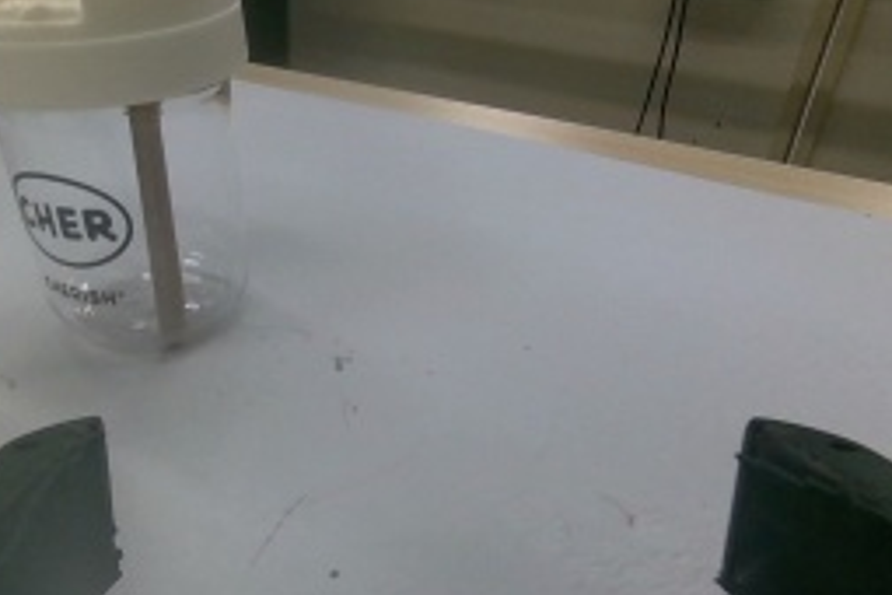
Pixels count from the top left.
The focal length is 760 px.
Question: The spot occupied by the white container at (x=99, y=64) is where the printed logo at (x=78, y=222) needs to end up; what move in the camera's left/right, up/down and forward/back directions gets it there?
A: right by 1.6 cm, then up by 3.2 cm, then back by 3.1 cm
B: right by 1.6 cm, then down by 3.2 cm, then back by 3.1 cm
Answer: A

Question: Is the printed logo at (x=78, y=222) small enough across to fit between gripper fingers set to 5.7 cm?
A: No
B: Yes
Answer: B

